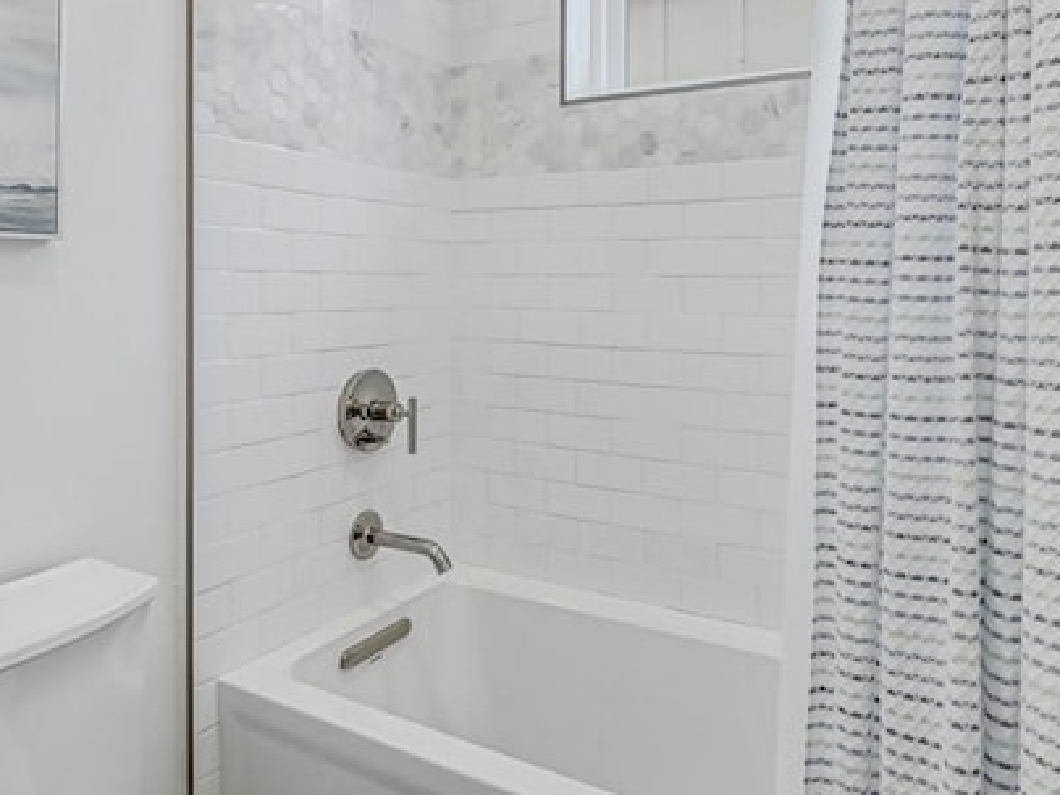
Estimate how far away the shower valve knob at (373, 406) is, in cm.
177.8
